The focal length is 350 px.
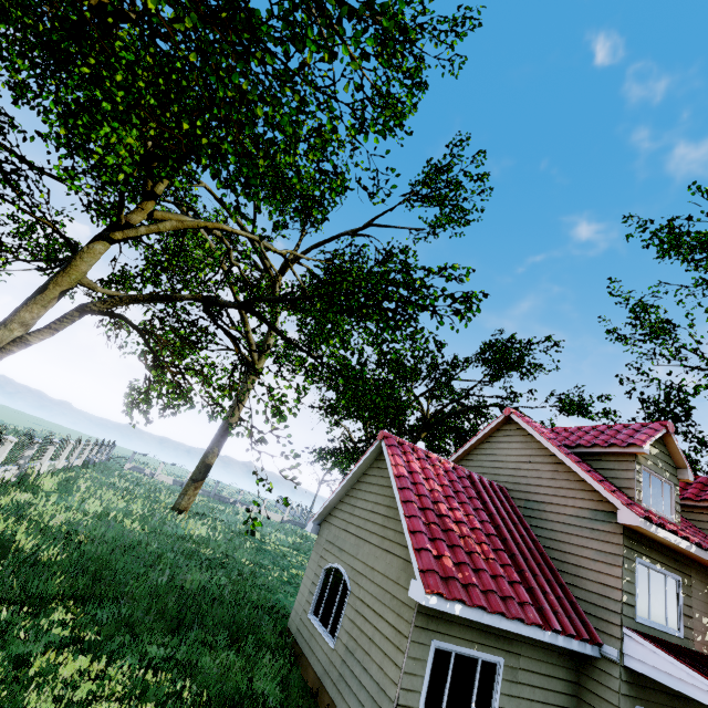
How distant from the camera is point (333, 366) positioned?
8219 mm

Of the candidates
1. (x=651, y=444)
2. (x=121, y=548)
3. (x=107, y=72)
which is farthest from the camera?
(x=121, y=548)

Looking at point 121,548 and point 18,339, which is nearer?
point 18,339

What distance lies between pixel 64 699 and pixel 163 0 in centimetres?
1094

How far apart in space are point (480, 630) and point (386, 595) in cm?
207

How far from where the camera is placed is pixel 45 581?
8.81m

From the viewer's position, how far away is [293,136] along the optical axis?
6.34 meters

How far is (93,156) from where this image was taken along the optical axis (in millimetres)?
6164

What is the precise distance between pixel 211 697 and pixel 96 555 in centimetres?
760

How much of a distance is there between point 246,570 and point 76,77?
19.4m

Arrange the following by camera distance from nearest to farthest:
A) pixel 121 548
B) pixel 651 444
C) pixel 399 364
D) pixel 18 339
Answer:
pixel 18 339, pixel 651 444, pixel 121 548, pixel 399 364

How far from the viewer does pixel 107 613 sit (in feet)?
27.8

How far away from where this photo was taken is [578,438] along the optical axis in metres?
11.8

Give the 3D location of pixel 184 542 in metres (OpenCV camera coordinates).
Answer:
(-8.11, 9.01, 16.91)

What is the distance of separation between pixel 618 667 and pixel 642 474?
466 cm

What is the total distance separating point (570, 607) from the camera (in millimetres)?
8672

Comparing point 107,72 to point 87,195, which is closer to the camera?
point 107,72

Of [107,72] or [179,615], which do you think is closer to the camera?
[107,72]

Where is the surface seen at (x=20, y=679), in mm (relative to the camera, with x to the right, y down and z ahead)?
(-5370, 5245, 5699)

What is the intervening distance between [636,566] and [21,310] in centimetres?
1567

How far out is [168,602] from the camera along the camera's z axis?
9.31 metres

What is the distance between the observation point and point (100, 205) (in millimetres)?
11367

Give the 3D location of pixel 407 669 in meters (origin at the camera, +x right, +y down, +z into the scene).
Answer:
(1.02, 6.00, 6.73)
